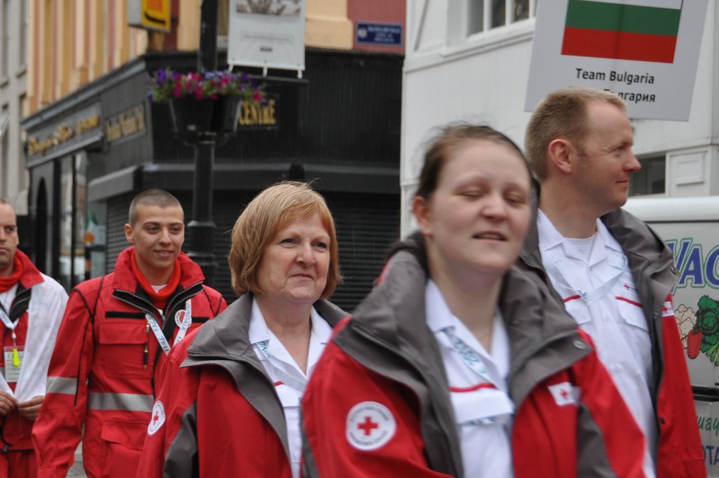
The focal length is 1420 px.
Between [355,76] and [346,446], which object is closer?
[346,446]

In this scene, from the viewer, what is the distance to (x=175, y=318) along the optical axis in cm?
593

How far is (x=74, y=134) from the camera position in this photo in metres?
27.0

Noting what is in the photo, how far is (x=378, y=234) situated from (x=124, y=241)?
14.4ft

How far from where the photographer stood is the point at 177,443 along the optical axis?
3.74 metres

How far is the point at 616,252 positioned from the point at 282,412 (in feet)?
3.35

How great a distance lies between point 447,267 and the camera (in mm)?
2772

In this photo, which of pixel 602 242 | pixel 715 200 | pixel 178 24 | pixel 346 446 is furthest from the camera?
pixel 178 24

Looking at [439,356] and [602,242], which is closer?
[439,356]

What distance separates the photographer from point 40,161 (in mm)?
29404

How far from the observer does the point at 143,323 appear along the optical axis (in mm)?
5880

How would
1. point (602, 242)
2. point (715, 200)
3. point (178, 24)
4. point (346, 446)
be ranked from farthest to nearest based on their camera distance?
point (178, 24)
point (715, 200)
point (602, 242)
point (346, 446)

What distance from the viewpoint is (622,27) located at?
7583 millimetres

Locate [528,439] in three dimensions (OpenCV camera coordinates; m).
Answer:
(0.31, 0.37, 2.65)

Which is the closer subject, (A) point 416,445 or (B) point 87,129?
(A) point 416,445

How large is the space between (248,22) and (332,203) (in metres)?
4.70

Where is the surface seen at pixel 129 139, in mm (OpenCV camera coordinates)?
(-3871, -1673, 23731)

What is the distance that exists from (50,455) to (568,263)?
9.07ft

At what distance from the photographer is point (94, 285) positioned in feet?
19.5

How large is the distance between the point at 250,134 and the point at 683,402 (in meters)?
19.2

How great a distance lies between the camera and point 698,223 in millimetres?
6048

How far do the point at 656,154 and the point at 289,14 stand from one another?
7.33 metres

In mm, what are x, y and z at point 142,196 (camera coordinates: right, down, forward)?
(-955, -187, 6206)
